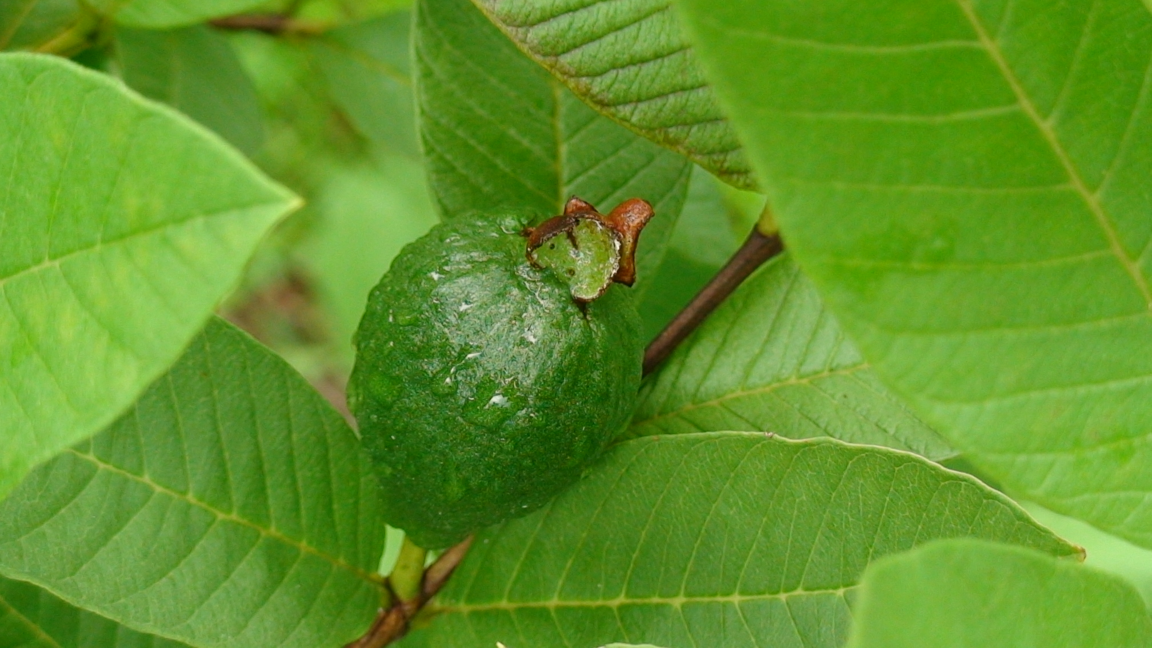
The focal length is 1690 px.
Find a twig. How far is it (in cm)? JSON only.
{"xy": [712, 295], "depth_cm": 24.5}
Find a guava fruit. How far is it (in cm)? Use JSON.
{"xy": [496, 364], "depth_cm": 20.8}
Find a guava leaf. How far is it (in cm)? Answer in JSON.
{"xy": [776, 375], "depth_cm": 24.2}
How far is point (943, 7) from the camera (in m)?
0.175
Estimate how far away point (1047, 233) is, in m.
0.185
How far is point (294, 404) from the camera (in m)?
0.235
